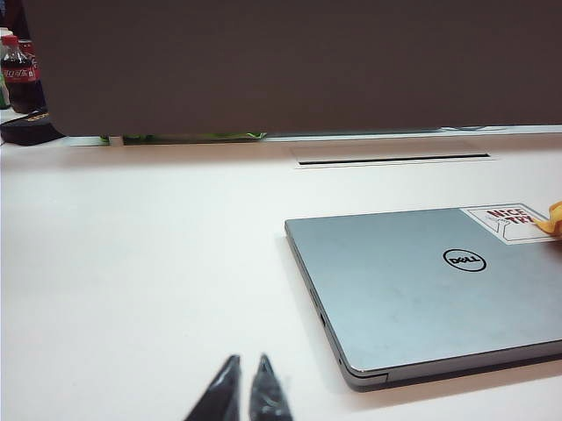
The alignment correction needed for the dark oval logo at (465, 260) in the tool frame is 0.185 m right and 0.159 m down.
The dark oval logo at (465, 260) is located 0.360 m from the end effector's fingertips.
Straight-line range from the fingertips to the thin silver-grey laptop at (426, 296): 0.289 m.
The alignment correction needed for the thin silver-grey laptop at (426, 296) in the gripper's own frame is 0.128 m right and 0.155 m down.
